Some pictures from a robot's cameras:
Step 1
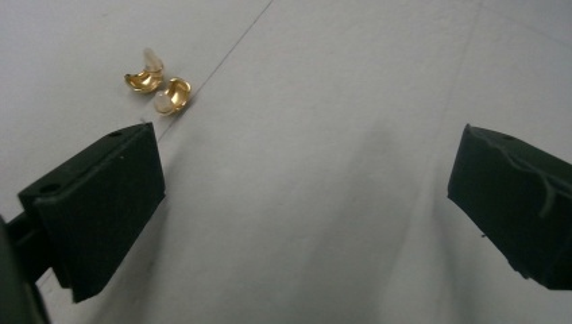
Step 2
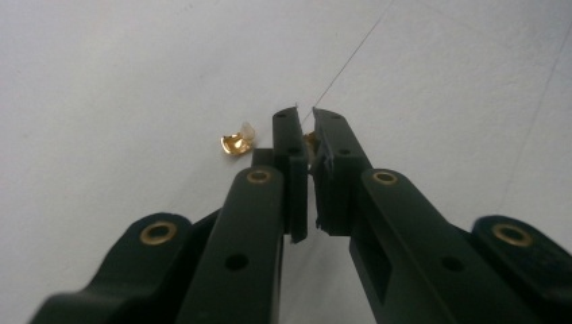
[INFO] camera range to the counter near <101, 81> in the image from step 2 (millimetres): 138
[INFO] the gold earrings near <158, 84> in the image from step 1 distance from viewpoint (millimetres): 113
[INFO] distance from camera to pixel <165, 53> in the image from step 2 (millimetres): 146
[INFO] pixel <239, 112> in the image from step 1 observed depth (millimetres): 115
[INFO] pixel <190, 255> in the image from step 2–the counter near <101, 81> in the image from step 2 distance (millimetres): 116
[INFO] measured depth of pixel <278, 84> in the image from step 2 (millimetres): 143
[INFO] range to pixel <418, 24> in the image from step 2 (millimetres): 161
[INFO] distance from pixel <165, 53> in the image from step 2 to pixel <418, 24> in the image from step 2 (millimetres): 137
